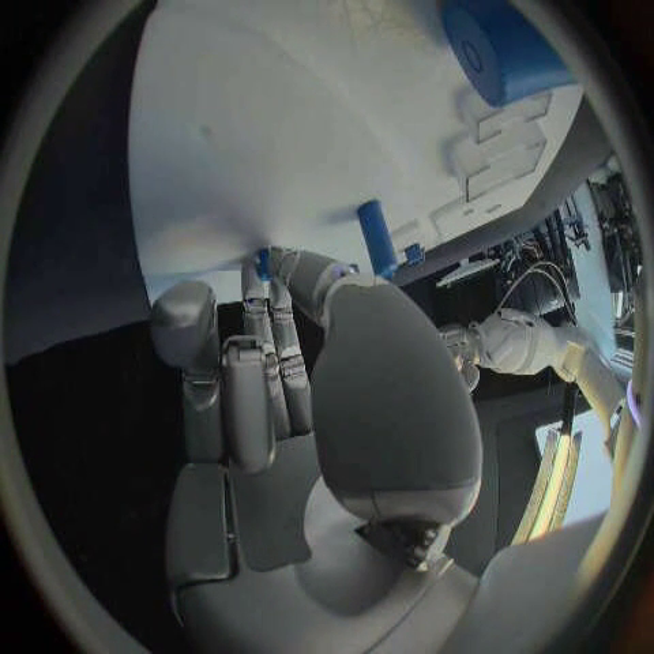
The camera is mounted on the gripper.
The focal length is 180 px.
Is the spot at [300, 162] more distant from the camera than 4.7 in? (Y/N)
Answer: N
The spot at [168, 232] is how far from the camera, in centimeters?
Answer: Around 6.7 cm
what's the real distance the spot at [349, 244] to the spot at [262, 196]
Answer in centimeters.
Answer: Around 10.8 cm
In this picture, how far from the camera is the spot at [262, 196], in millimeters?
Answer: Around 78 mm
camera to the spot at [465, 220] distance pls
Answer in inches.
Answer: Around 7.0 in
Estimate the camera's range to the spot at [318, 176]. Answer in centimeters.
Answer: Around 7.9 cm
